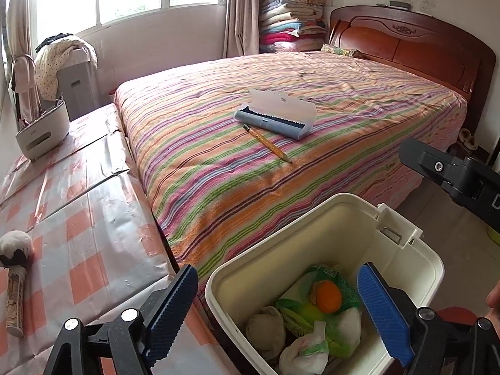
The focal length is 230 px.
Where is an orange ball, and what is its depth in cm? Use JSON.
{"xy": [329, 297], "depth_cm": 28.7}
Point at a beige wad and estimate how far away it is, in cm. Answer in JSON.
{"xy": [266, 330], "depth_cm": 27.0}
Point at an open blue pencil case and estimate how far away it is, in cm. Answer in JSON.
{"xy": [276, 114], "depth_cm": 41.7}
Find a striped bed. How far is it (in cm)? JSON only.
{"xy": [313, 149], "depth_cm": 37.1}
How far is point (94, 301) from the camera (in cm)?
16.9
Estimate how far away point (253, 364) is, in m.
0.15
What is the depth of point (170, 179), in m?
0.33
